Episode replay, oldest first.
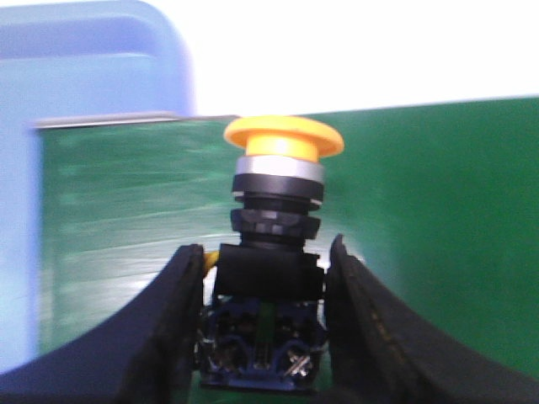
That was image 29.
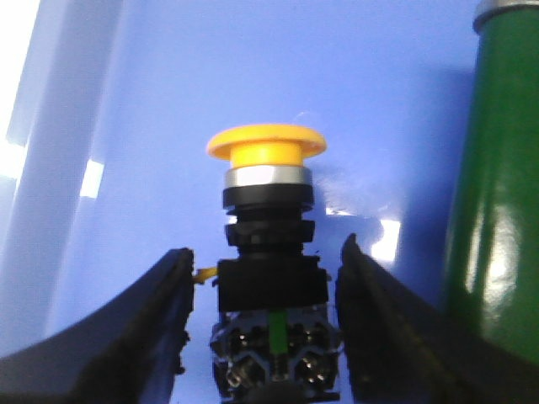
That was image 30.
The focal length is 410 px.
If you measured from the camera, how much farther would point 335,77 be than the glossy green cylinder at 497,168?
Point 335,77 sits 7.8 centimetres further back.
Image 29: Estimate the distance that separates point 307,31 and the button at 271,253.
My estimate is 23.5 centimetres.
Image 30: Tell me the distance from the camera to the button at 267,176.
The camera is 11.6 centimetres from the button at 267,176.
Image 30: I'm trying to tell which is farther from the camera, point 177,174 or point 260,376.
Point 177,174 is further away.
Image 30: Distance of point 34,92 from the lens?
Looks like 19.4 centimetres.
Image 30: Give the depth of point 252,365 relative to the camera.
Maybe 11.1 centimetres.
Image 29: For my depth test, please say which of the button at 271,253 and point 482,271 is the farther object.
I'd go with point 482,271.
